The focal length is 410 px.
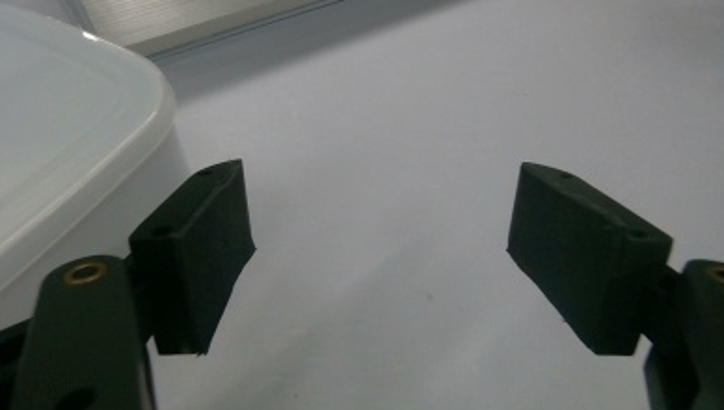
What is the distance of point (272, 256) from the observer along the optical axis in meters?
0.164

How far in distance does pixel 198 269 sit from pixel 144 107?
0.223 ft

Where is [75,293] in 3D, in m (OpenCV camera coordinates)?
(-0.046, 0.014, 0.064)

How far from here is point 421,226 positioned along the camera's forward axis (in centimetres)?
17.9

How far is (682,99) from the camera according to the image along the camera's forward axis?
250 millimetres

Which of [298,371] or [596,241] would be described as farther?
[298,371]

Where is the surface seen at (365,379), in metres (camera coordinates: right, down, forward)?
(0.001, 0.060, 0.140)

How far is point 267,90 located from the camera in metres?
0.223

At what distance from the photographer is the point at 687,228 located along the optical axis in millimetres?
191

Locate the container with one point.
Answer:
(43,150)

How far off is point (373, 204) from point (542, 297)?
0.262 ft

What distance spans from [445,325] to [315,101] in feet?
0.443

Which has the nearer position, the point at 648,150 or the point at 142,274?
the point at 142,274

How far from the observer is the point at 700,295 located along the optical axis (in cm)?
6.5

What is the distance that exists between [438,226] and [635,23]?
0.256 meters

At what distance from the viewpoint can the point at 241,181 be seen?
9.9cm

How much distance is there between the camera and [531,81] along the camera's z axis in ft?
0.816

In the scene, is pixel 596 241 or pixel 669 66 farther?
pixel 669 66
